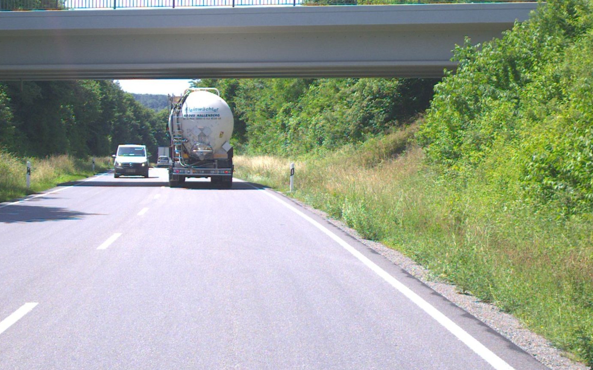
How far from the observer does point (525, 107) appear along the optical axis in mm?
42837

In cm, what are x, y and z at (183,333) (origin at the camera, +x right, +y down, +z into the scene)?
(-94, 122, 1211)

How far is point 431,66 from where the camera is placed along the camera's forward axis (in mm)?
61681

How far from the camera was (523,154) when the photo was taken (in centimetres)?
3947

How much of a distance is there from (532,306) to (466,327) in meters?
1.96

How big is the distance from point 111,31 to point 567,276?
48052 millimetres

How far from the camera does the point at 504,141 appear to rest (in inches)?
1697

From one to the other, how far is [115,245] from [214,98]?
33.2 m

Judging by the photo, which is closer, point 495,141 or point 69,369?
point 69,369

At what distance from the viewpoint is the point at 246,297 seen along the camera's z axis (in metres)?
14.9

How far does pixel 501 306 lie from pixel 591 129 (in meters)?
17.3

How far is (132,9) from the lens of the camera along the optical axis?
6043cm

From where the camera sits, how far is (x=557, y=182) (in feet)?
108

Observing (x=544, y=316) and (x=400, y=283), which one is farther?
(x=400, y=283)

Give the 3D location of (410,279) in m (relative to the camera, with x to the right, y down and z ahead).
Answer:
(1.31, 1.08, 16.98)

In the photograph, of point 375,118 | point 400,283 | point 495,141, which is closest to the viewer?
point 400,283

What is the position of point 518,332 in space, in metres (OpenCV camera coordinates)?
(1.92, 1.27, 12.75)

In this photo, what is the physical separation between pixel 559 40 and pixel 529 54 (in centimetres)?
98

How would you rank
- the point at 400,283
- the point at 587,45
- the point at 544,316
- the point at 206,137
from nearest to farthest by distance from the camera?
the point at 544,316 < the point at 400,283 < the point at 587,45 < the point at 206,137

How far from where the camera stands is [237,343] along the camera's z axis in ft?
37.3

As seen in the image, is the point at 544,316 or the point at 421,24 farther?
the point at 421,24

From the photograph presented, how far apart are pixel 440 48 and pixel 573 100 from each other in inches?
899

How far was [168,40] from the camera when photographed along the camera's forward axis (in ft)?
202
